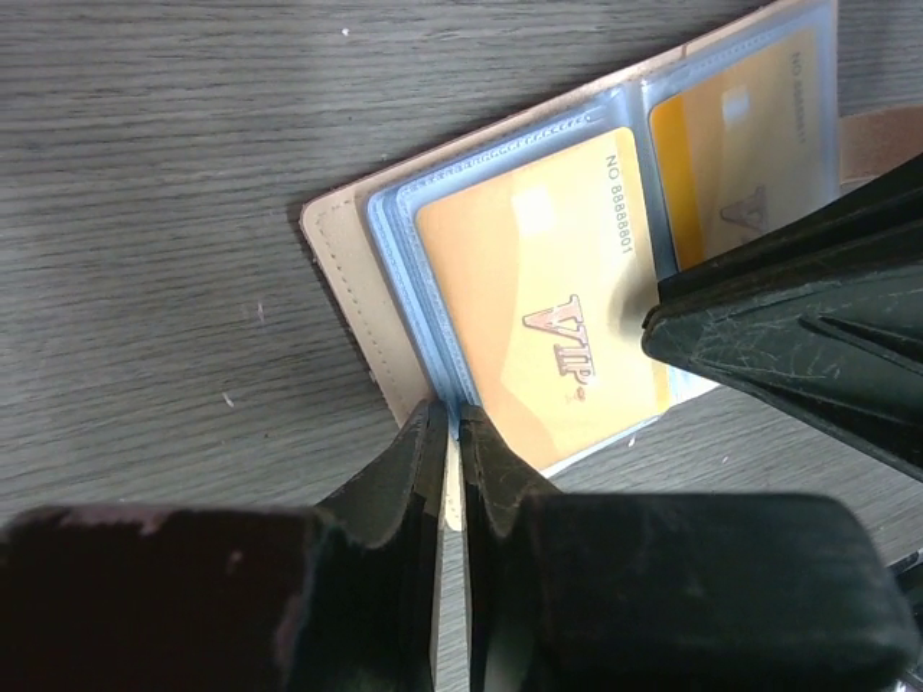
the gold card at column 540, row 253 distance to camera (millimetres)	139
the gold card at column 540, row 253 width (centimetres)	5.6
